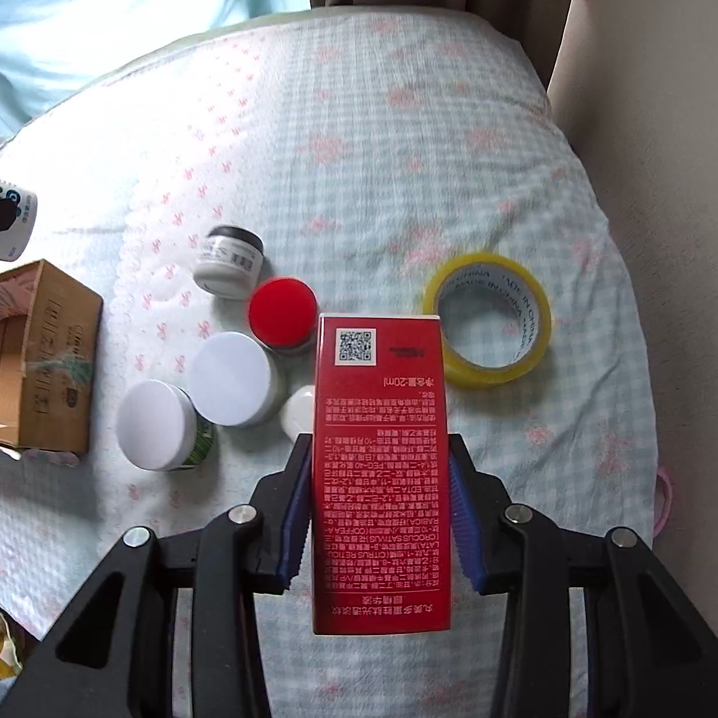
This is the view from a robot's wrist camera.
Prompt: How wide does the red carton at [380, 470] measure (mm)?
Response: 38 mm.

Prompt: Report the depth value at the red carton at [380, 470]. (Unit: mm)
Response: 95 mm.

Prompt: depth from camera for the bed at [377, 126]
(Unit: mm)
Response: 339 mm.

